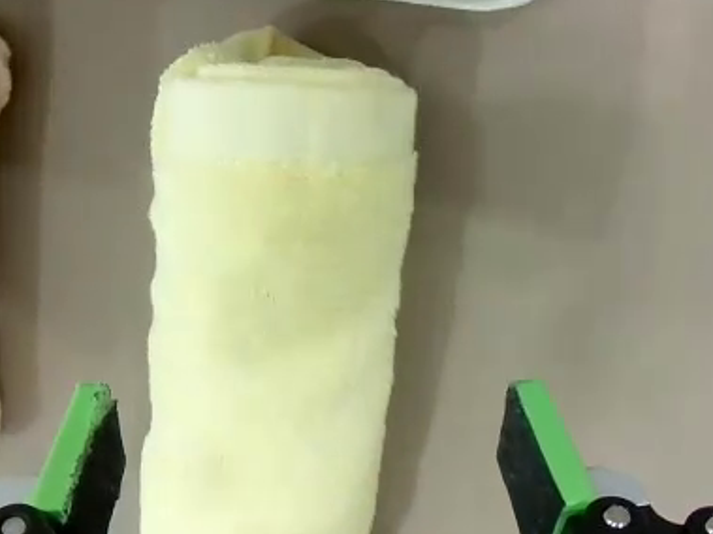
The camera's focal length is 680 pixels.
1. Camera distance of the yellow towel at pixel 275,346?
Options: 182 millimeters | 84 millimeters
182 millimeters
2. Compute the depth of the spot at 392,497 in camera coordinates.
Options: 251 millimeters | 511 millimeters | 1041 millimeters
251 millimeters
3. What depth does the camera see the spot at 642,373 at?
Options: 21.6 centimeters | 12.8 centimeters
21.6 centimeters
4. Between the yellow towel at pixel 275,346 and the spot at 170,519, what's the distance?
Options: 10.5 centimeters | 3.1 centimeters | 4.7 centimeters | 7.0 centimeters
7.0 centimeters
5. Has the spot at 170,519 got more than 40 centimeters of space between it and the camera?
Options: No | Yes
No
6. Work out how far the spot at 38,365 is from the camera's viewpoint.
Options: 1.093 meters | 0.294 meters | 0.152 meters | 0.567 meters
0.294 meters
